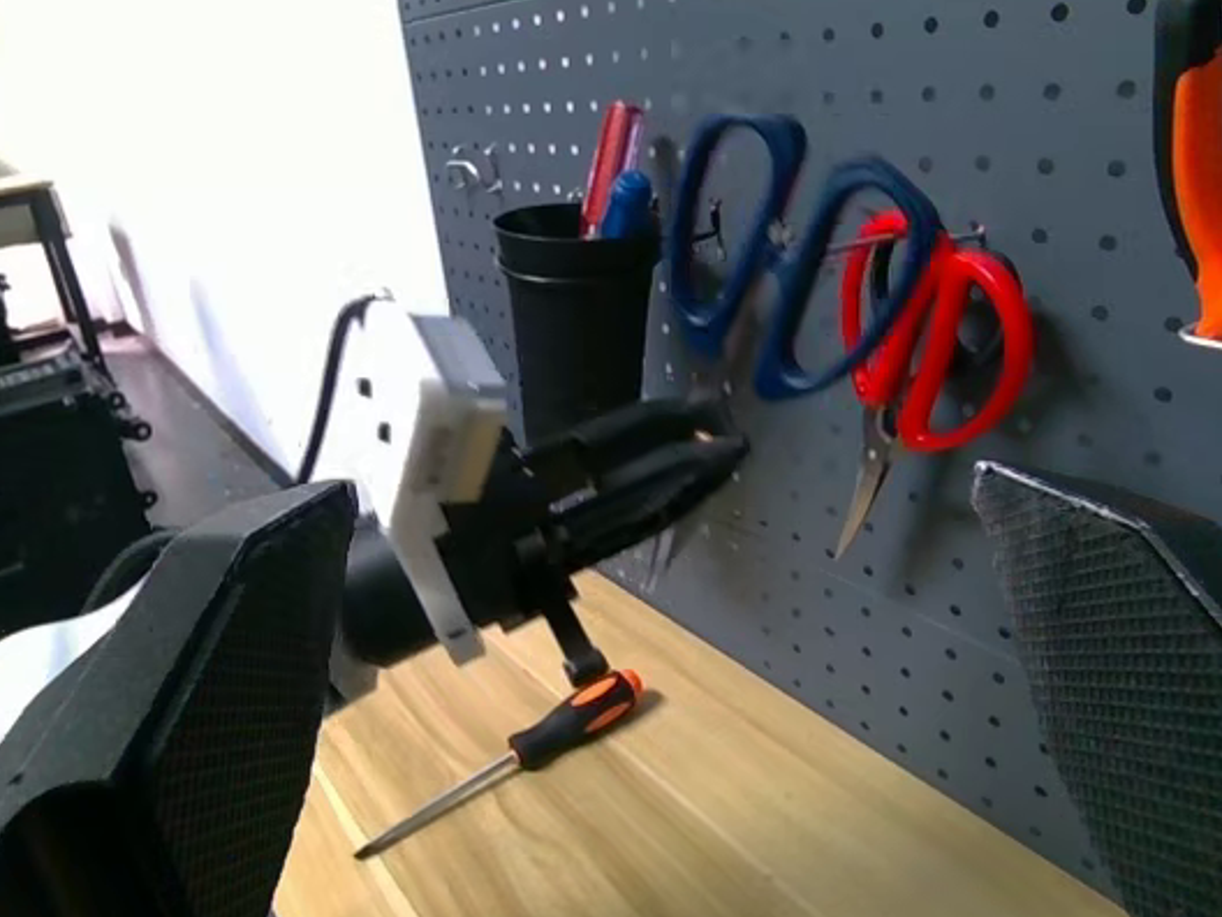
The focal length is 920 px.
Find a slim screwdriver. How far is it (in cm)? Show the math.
Position in the image: (609, 700)
Edges: (354, 853), (640, 682)
Apparent span = √((640 - 354)² + (853 - 682)²) = 333 px
True span ≈ 18.2 cm
Depth = focal length · true span / apparent span = 920 · 18.2 / 333 = 50.3 cm
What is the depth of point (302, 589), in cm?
8.5
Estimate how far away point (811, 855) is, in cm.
43.0
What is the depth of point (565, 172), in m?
0.548
